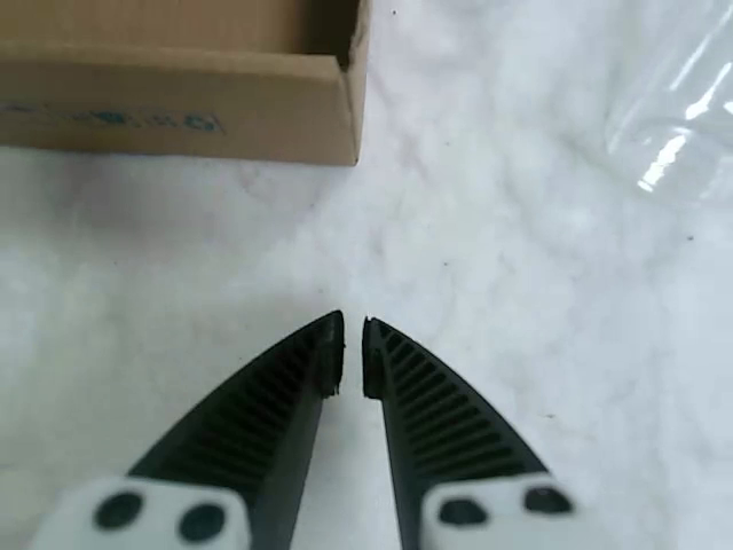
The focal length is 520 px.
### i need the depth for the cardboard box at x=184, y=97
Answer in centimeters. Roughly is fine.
13

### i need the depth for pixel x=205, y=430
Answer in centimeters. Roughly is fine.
9

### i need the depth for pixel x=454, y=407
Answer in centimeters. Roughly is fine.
10

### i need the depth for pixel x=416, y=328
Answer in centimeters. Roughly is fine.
16

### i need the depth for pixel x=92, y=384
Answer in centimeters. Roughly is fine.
16

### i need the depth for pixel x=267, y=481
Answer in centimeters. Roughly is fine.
8

